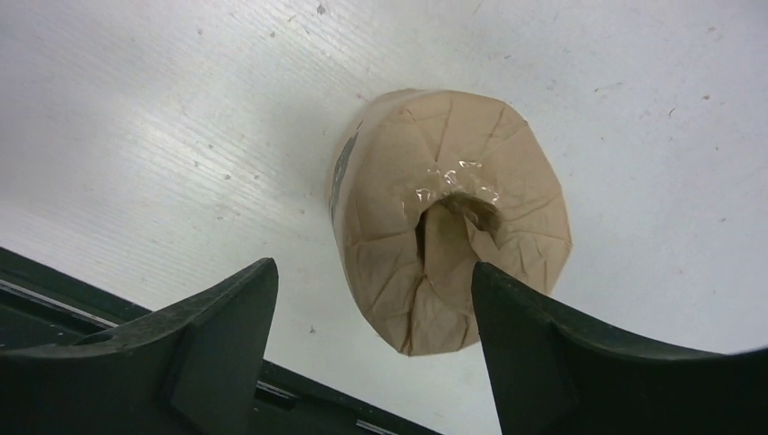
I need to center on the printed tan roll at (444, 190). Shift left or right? right
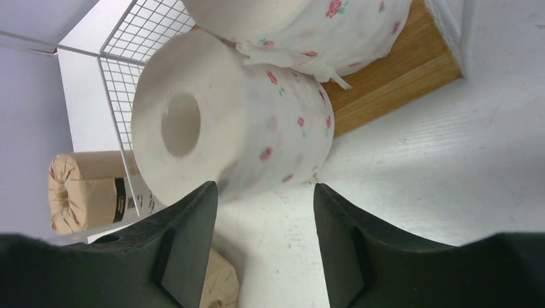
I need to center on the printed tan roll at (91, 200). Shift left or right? left
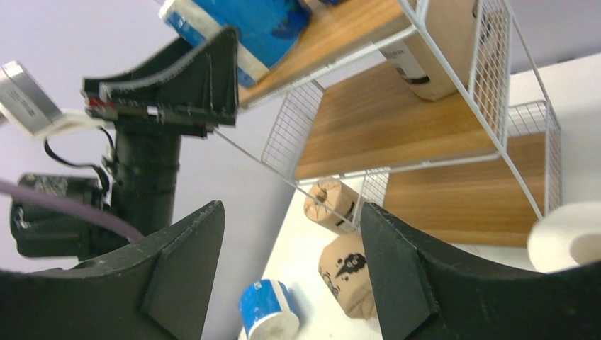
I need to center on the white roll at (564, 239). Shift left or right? right
